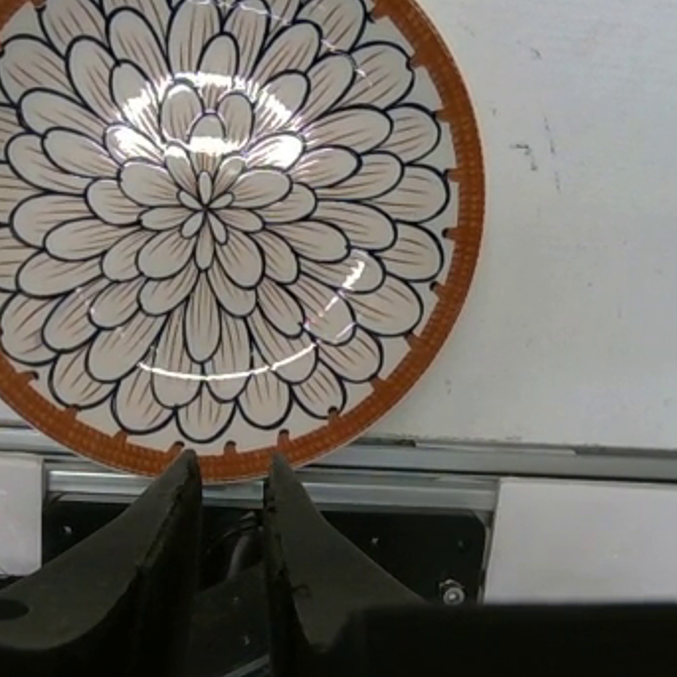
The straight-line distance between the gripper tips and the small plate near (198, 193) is 0.179m.
